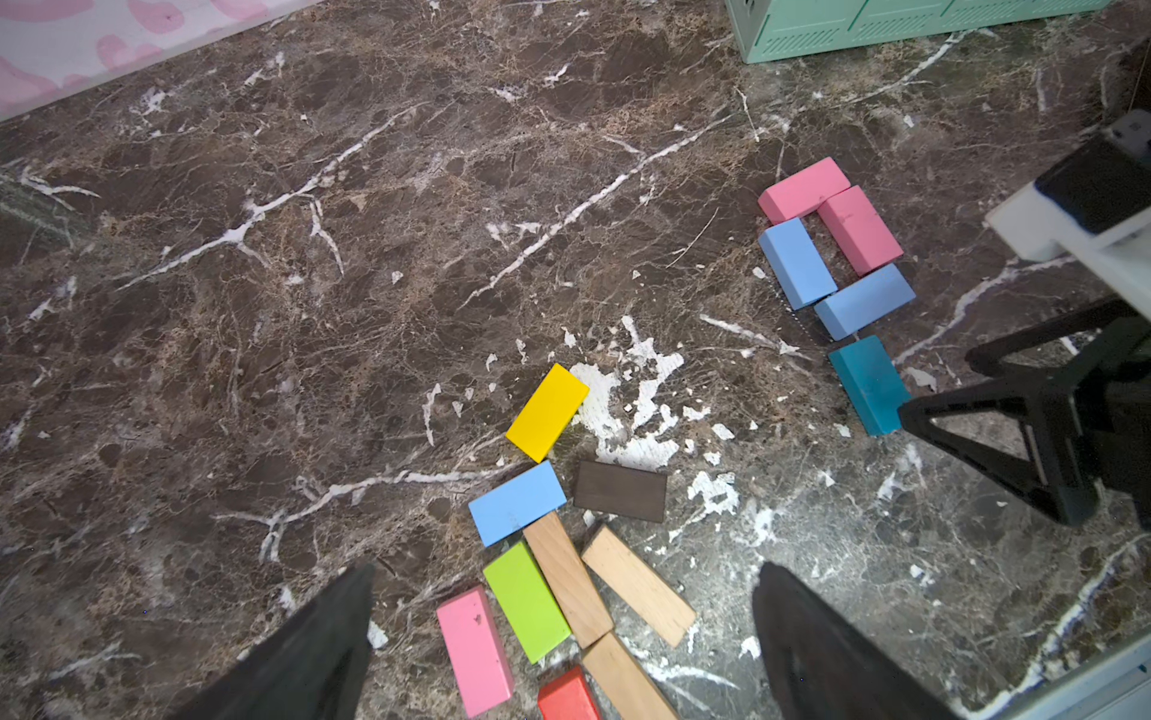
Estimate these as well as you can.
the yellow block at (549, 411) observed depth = 11 inches
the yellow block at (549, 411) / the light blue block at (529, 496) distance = 2 inches
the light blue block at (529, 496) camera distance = 11 inches
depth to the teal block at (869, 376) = 11 inches
